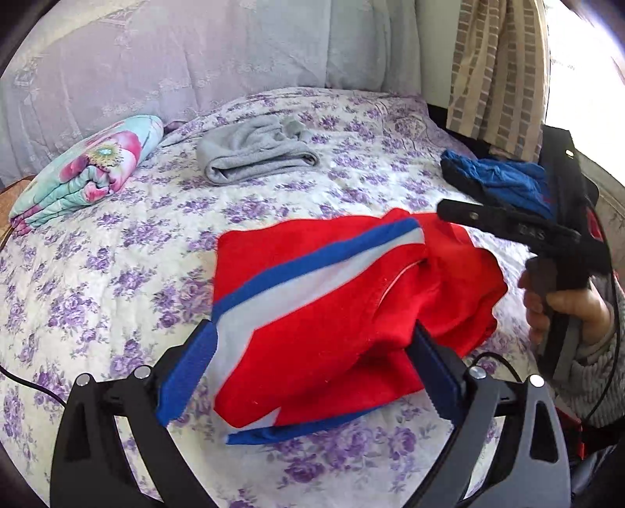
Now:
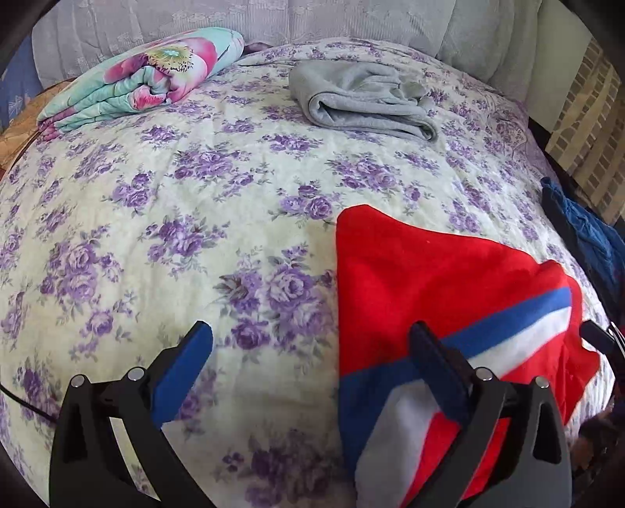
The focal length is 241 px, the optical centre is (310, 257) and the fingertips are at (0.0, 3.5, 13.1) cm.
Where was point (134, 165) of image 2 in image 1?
[96, 243]
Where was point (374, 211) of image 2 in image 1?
[237, 232]
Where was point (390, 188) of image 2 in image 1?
[264, 214]
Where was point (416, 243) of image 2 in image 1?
[262, 240]
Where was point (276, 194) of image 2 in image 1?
[185, 242]
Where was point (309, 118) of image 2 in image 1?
[210, 181]
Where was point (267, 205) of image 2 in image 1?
[180, 250]
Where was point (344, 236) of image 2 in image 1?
[219, 252]
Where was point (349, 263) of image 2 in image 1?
[220, 266]
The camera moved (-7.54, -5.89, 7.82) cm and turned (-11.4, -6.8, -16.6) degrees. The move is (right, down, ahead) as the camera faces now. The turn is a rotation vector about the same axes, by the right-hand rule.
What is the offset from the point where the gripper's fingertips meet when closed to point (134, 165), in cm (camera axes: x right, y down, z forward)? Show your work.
In image 1: (96, 243)
Lens distortion: too large to triangulate
Depth by eye ≈ 18.0 cm
Right of the camera ≈ -17.5 cm
Down from the camera ≈ -9.2 cm
Offset = (right, down, depth) - fingertips = (-17.5, -9.2, 18.0) - (0.0, 3.5, 13.1) = (-17.5, -12.7, 4.9) cm
Between the fingers? no
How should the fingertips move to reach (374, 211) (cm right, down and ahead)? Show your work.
In image 1: (237, 232)
Lens distortion: too large to triangulate
Depth by eye ≈ 15.8 cm
Right of the camera ≈ 4.4 cm
Down from the camera ≈ -3.1 cm
Offset = (right, down, depth) - fingertips = (4.4, -3.1, 15.8) - (0.0, 3.5, 13.1) = (4.4, -6.6, 2.7) cm
Between the fingers? no
